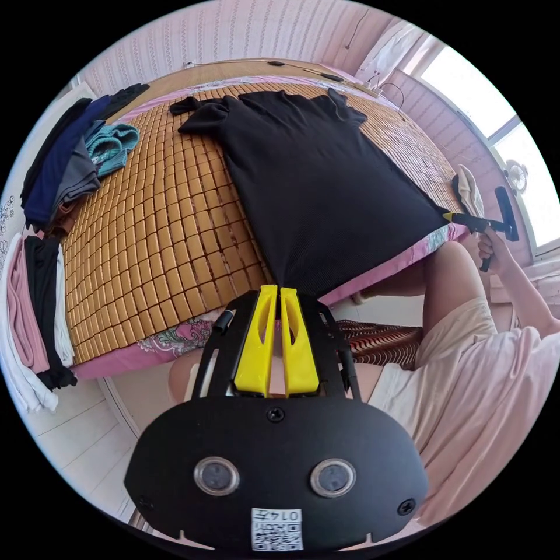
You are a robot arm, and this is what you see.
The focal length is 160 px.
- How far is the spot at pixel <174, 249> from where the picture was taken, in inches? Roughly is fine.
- 9 in.
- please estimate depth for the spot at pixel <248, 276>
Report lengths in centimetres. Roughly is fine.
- Estimated at 24 cm.
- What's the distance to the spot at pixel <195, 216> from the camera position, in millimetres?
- It's 238 mm away.
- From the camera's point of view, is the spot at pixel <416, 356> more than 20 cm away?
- Yes
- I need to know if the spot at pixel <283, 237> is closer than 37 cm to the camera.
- Yes
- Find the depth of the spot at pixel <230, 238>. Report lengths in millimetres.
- I'd say 242 mm.
